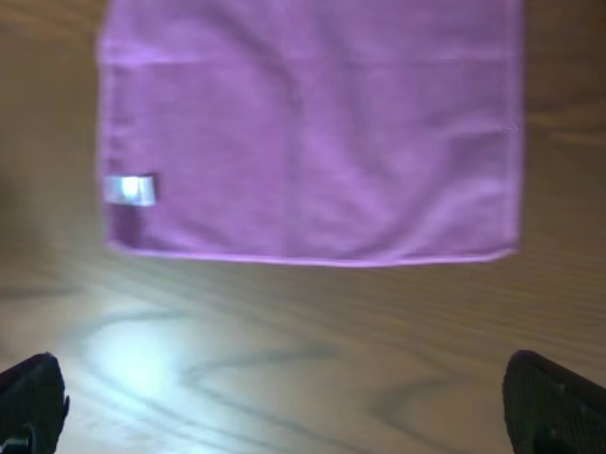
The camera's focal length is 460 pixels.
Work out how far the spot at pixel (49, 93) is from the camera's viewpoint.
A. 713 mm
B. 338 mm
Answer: B. 338 mm
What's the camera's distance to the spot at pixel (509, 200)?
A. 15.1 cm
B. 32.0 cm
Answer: B. 32.0 cm
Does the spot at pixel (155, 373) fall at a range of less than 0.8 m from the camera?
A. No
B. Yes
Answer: B. Yes
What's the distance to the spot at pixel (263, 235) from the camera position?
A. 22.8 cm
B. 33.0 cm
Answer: B. 33.0 cm
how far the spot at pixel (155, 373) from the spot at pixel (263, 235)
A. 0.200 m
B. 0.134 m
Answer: B. 0.134 m
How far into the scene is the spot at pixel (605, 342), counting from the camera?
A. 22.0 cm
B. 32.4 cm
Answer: B. 32.4 cm
